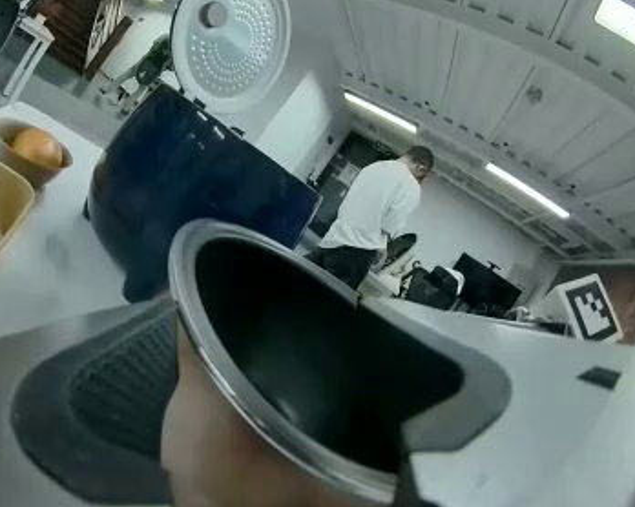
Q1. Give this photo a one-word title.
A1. Workspace

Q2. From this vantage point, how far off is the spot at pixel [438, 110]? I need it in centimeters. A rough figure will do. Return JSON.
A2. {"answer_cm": 324}

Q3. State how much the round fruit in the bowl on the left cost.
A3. I can't tell what the fruit cost from this photo.

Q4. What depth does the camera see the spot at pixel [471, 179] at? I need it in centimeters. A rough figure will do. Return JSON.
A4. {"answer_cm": 445}

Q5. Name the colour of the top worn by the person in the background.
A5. White

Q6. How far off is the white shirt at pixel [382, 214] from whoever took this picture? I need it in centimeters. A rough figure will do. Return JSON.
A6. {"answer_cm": 142}

